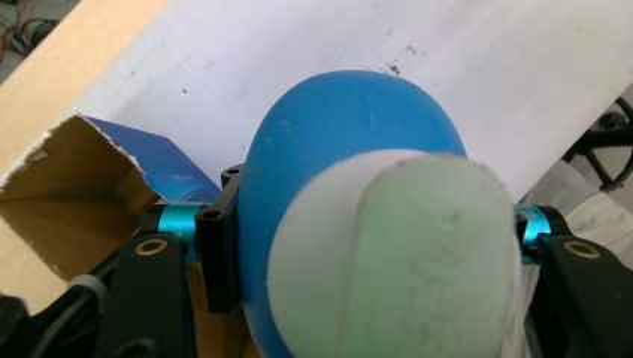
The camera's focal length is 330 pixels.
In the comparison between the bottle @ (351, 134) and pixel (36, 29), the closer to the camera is the bottle @ (351, 134).
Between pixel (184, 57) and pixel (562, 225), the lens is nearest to pixel (562, 225).
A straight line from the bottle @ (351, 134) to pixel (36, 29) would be 141.5cm long.
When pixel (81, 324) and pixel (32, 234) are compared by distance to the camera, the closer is pixel (81, 324).
